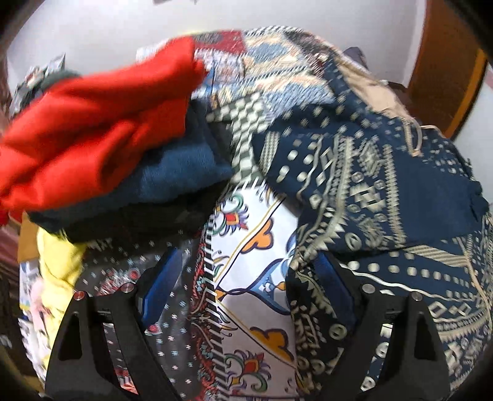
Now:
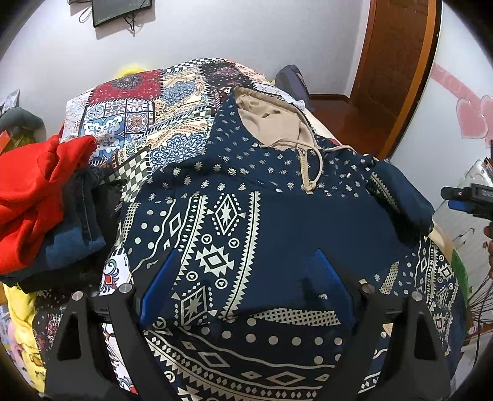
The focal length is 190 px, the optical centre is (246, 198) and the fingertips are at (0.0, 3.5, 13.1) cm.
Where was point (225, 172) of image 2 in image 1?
[359, 122]
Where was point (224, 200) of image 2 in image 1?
[366, 145]
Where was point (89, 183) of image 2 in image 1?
[201, 110]
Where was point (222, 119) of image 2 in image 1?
[335, 79]
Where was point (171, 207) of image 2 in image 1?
[320, 141]
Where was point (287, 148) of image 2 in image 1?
[393, 116]
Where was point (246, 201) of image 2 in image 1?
[381, 152]
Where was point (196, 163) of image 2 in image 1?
[339, 106]
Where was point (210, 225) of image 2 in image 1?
[358, 165]
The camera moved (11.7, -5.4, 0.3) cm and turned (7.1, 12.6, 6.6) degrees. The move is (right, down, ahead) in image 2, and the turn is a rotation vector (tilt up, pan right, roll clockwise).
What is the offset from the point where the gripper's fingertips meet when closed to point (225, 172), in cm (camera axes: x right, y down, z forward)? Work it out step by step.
Same point in image 1: (359, 122)
Lens distortion: too large to triangulate
Depth ≈ 24.0 cm
Right of the camera = (x − centre x) × depth ÷ focal length = (225 − 246) × 24.0 ÷ 190 = -2.7 cm
Down from the camera = (y − centre y) × depth ÷ focal length = (172 − 198) × 24.0 ÷ 190 = -3.3 cm
Offset = (right, down, depth) − fingertips = (-2.7, -3.3, 24.0) − (0.0, 3.5, 13.1) = (-2.7, -6.8, 10.9) cm
Between the fingers? no
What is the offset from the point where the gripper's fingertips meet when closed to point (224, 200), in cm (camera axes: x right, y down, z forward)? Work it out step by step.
Same point in image 1: (366, 145)
Lens distortion: too large to triangulate
Depth ≈ 22.0 cm
Right of the camera = (x − centre x) × depth ÷ focal length = (224 − 246) × 22.0 ÷ 190 = -2.5 cm
Down from the camera = (y − centre y) × depth ÷ focal length = (200 − 198) × 22.0 ÷ 190 = 0.2 cm
Offset = (right, down, depth) − fingertips = (-2.5, 0.2, 22.0) − (0.0, 3.5, 13.1) = (-2.5, -3.3, 8.9) cm
Between the fingers? no
